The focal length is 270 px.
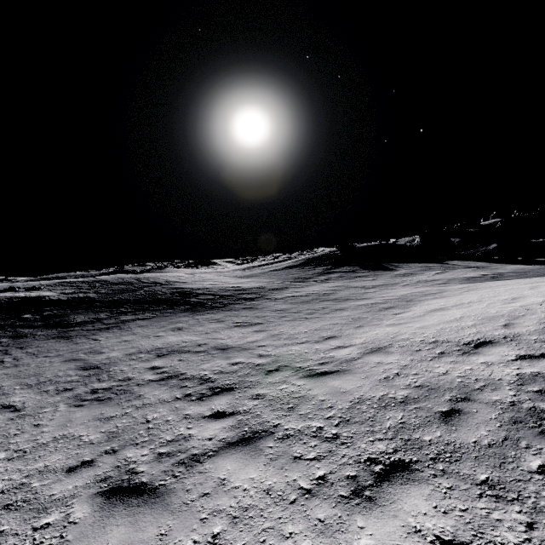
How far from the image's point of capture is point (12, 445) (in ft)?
17.4

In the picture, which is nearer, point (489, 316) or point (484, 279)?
point (489, 316)

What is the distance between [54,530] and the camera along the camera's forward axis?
3.31 m

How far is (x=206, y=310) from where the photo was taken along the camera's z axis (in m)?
16.2

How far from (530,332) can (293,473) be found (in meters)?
5.93

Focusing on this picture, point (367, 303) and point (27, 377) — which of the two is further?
point (367, 303)

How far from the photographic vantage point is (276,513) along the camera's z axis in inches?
117

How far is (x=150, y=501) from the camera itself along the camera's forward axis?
11.4 ft

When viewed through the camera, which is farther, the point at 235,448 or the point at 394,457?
the point at 235,448

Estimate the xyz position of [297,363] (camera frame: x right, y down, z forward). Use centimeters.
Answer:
(68, 247, 742)

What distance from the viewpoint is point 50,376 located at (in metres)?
8.73

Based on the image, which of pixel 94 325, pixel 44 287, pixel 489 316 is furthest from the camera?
pixel 44 287

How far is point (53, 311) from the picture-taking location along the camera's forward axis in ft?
58.6

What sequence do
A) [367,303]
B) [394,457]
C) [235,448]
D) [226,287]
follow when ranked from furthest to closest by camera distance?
[226,287], [367,303], [235,448], [394,457]

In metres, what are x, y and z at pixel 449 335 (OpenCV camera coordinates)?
(4.44, 1.60, 6.85)

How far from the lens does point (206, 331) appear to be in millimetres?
11883

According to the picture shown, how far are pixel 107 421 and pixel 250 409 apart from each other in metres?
3.08

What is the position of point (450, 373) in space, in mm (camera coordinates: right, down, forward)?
(3248, 1837, 4961)

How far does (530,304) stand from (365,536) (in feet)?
27.0

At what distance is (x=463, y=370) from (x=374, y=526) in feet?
11.4

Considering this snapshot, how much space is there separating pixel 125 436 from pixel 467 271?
68.9 ft

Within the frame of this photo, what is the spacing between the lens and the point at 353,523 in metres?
2.72

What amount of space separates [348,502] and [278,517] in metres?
0.77
